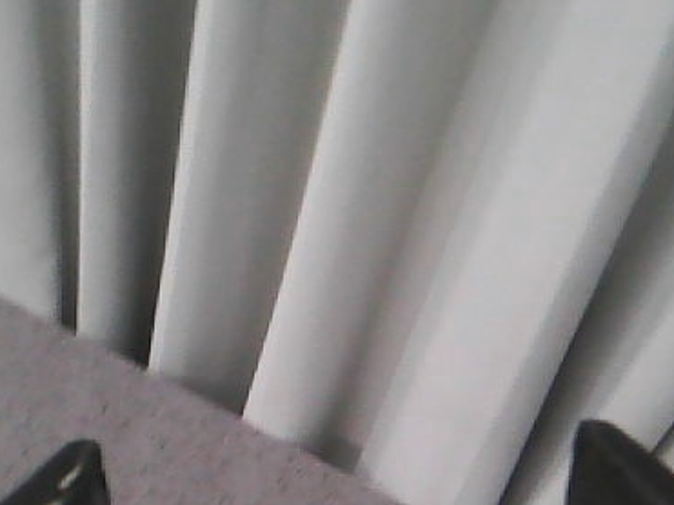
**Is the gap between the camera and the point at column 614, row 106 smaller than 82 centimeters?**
Yes

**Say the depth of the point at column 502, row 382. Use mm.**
516

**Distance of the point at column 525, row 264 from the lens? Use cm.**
47.9

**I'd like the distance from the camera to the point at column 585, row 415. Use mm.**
523

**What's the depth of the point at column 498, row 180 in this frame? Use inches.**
19.1

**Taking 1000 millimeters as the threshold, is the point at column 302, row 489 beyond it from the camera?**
No

